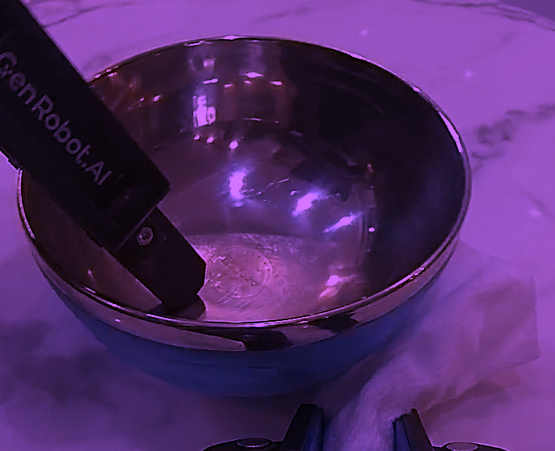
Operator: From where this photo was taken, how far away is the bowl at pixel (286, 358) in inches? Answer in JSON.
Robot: {"estimate_in": 4.8}
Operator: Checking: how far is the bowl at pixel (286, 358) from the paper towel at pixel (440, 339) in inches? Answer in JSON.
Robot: {"estimate_in": 1.8}
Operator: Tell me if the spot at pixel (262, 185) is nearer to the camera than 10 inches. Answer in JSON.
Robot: {"estimate": true}
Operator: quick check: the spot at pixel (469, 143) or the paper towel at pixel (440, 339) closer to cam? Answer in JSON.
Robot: {"estimate": "paper towel at pixel (440, 339)"}
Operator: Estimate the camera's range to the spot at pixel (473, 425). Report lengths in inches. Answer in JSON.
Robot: {"estimate_in": 6.9}
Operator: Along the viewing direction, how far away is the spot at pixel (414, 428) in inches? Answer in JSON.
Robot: {"estimate_in": 4.4}
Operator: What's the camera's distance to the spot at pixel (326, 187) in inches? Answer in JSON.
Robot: {"estimate_in": 7.8}
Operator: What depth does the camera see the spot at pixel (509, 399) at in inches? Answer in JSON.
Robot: {"estimate_in": 7.2}
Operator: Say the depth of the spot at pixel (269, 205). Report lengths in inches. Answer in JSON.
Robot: {"estimate_in": 7.9}
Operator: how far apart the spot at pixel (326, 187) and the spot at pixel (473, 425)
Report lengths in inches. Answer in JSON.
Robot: {"estimate_in": 3.8}
